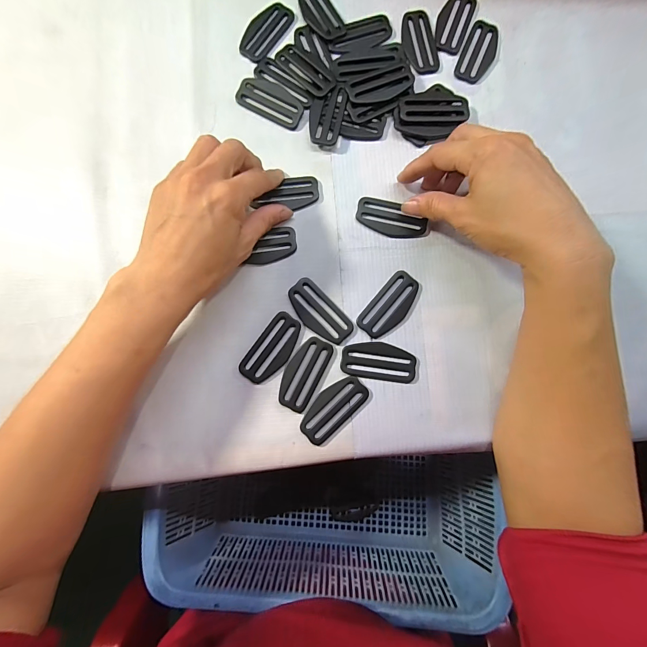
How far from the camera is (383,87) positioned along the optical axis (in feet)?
0.91

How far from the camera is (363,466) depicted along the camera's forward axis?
424 millimetres

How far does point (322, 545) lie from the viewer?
1.265ft

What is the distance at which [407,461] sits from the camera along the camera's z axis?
424 mm

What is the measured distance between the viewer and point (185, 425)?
9.97 inches

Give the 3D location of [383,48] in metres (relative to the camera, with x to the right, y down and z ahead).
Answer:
(0.054, -0.244, 0.287)

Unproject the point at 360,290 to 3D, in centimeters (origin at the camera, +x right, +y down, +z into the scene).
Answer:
(3.0, -2.7, 26.7)

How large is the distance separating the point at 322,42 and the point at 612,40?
26.4 cm

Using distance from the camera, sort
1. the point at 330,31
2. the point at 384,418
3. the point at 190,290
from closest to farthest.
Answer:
1. the point at 190,290
2. the point at 384,418
3. the point at 330,31

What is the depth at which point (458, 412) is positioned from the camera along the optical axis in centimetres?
25.9

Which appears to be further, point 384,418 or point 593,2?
point 593,2

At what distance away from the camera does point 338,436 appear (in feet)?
0.83

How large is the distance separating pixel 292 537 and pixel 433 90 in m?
0.51

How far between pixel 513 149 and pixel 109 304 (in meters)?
0.26

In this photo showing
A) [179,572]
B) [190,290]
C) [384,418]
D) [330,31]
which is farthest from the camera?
[179,572]

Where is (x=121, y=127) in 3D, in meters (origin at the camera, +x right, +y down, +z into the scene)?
(-0.176, -0.171, 0.282)

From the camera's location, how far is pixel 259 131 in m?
0.28

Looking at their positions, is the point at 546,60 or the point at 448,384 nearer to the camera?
the point at 448,384

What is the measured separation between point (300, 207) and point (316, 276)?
61 millimetres

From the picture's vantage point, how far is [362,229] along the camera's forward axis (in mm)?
272

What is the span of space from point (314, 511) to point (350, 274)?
31.6 cm

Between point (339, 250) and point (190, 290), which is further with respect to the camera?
point (339, 250)

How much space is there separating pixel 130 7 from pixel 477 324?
0.42 meters
